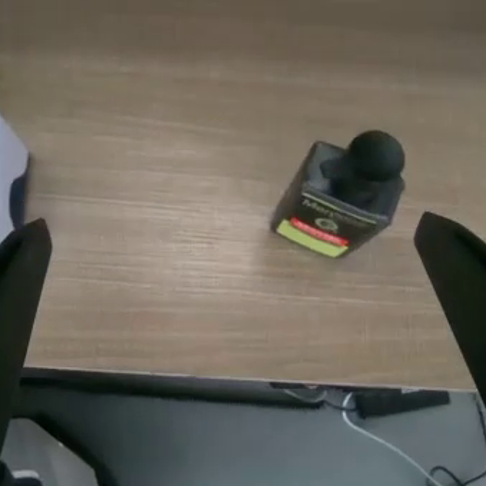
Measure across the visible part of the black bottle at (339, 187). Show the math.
Actual size ≈ 6.2 cm
Endpoints: (301, 168), (393, 214)
Apparent size = √((393 - 301)² + (214 - 168)²) = 103 px
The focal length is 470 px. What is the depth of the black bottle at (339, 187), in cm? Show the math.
Depth = focal length × actual size / apparent size = 470 × 6.2 / 103 = 28.3 cm
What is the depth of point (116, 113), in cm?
40.7
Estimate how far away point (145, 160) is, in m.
0.40
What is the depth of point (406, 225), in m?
0.39
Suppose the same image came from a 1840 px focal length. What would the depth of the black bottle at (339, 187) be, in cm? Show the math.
Depth = focal length × actual size / apparent size = 1840 × 6.2 / 103 = 110.8 cm
